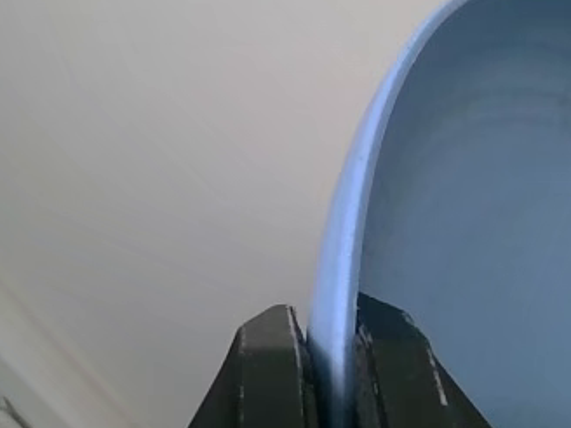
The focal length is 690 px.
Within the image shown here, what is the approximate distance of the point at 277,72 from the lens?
0.819m

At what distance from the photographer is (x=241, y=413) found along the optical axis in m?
0.067

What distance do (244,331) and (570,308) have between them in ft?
0.341

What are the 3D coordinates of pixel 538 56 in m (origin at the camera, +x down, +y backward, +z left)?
(-0.033, -0.154, -0.054)

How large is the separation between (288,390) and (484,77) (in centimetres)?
9.5

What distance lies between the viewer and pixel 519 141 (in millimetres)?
155

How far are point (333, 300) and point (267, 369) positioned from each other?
13mm

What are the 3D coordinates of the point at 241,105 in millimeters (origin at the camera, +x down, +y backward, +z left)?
(-133, -863, 56)

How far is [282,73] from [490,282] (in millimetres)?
698

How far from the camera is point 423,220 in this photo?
5.16 inches

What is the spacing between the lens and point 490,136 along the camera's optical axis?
0.485 feet

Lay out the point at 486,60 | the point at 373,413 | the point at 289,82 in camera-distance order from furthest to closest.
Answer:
the point at 289,82, the point at 486,60, the point at 373,413

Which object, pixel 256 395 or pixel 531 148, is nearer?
pixel 256 395

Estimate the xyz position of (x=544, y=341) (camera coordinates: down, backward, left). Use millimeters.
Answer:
(28, -149, -56)

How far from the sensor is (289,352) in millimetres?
75

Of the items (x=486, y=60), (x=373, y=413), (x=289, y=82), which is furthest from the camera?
(x=289, y=82)

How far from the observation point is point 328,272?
0.275ft

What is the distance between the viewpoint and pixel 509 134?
15.2cm

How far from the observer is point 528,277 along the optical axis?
150 mm

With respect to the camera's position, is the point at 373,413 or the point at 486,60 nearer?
the point at 373,413

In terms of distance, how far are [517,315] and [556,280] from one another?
18 millimetres

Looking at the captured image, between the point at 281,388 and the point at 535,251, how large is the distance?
0.101 metres
